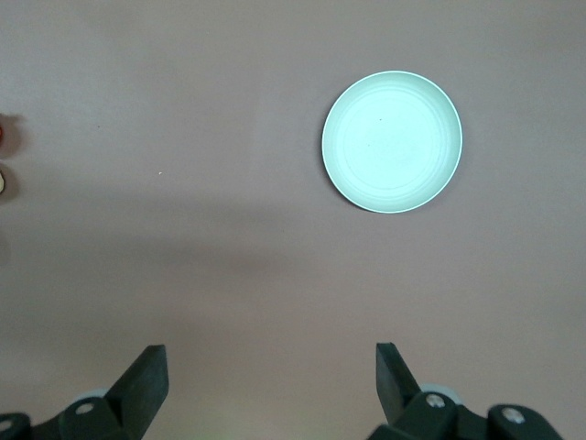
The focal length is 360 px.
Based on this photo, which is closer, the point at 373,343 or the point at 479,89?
the point at 479,89

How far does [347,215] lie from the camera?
609 millimetres

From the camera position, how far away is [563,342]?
62.5 centimetres

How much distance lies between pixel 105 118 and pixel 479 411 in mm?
853

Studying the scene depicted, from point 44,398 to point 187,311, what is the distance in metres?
0.348

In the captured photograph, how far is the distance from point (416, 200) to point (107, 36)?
57.9cm

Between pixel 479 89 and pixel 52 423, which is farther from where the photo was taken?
pixel 479 89

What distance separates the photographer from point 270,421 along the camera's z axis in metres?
0.676

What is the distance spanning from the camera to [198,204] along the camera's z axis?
2.026 feet

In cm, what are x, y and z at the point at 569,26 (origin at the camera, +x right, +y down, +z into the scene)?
(42.6, -30.4, 54.9)

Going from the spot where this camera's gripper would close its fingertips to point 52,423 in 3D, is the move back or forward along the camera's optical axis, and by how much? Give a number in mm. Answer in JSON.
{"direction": "back", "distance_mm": 60}

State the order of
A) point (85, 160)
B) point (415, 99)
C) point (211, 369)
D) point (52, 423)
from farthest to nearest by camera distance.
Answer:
point (211, 369) > point (85, 160) > point (415, 99) > point (52, 423)

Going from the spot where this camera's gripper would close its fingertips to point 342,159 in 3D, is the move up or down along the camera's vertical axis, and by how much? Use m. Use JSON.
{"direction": "up", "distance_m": 0.162}

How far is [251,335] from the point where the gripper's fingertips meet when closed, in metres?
0.513

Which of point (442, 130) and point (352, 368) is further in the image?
point (352, 368)

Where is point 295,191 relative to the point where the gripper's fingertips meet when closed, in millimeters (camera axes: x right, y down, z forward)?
(11, -112, 443)

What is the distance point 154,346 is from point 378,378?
9.4 cm

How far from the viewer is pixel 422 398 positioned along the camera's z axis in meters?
0.107

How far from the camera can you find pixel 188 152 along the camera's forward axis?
1.984ft

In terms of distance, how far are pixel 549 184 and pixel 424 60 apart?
294 millimetres

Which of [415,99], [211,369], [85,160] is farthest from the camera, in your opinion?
[211,369]

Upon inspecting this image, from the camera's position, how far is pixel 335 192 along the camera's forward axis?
0.604 meters

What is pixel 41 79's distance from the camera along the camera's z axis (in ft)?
1.957

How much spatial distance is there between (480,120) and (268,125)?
1.140 ft

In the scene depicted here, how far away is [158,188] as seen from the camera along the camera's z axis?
616 mm

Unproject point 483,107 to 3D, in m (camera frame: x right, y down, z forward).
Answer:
(0.307, -0.185, 0.573)

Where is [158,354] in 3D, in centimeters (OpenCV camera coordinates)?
(-5.4, 5.3, 13.9)
